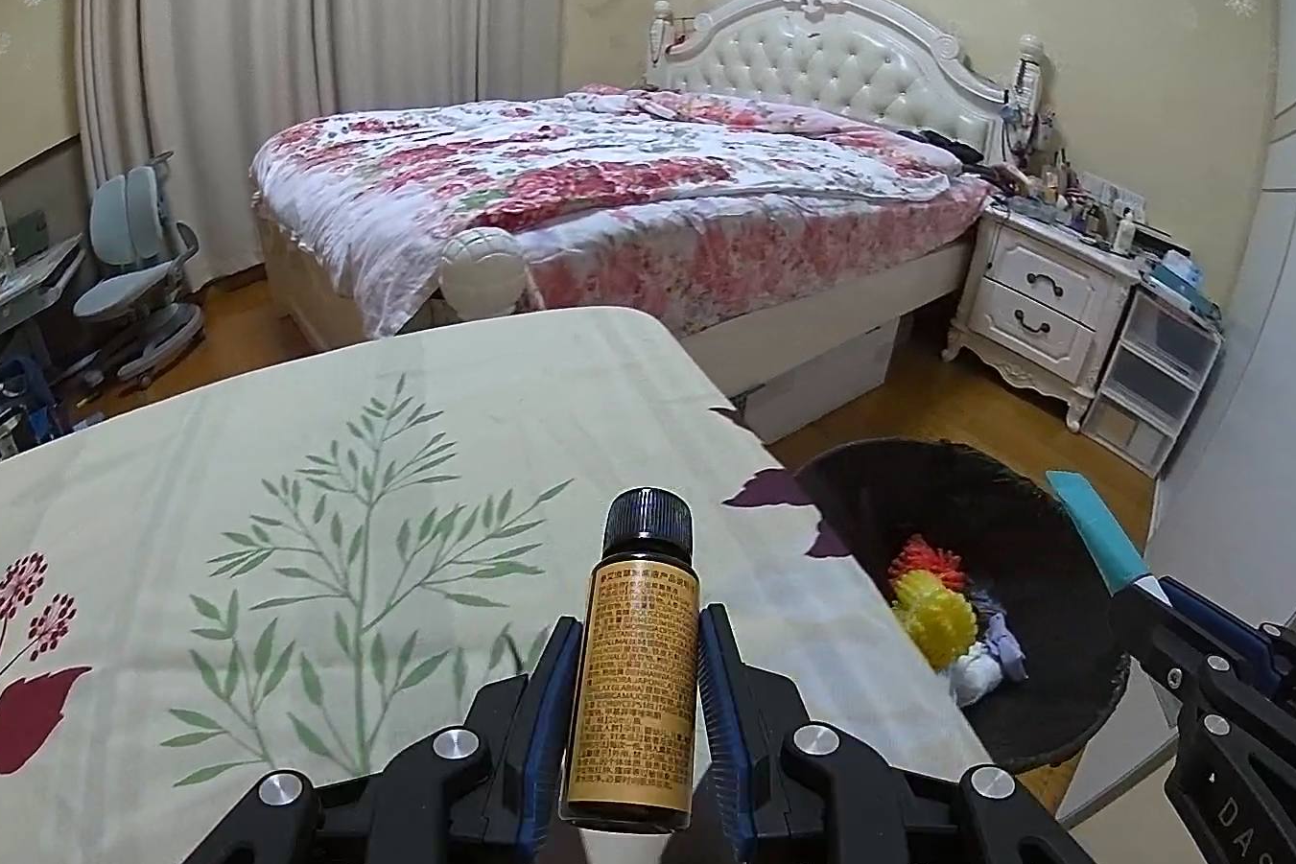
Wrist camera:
Measured from the camera, the white nightstand at <1044, 298> is 54.0 inches away.
The real-world width of the small brown bottle at <633, 710> is close to 0.8 inches.
The distance from the camera to the floral quilt at <697, 211> comes out to 30.3 inches.
